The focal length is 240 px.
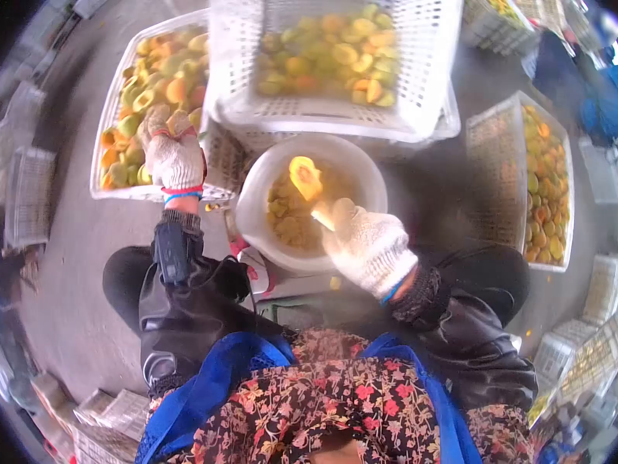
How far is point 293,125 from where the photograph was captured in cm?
35.2

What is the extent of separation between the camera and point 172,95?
0.380 m

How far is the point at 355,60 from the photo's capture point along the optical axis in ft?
1.385

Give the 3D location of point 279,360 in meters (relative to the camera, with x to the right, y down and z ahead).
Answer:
(-0.041, 0.170, 0.281)

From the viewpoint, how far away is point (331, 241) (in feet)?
0.956

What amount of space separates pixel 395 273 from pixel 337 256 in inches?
2.88

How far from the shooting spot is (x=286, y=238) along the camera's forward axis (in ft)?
1.962

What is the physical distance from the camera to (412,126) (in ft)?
1.196

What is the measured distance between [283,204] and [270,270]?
211 millimetres

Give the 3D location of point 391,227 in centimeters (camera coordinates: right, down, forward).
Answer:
(9.8, -0.6, 27.2)

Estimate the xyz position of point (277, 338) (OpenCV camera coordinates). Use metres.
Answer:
(-0.048, 0.159, 0.326)

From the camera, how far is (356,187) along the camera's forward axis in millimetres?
547

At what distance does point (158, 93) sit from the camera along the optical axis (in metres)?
0.368

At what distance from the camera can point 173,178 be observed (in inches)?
10.99

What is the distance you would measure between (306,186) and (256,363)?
234 millimetres
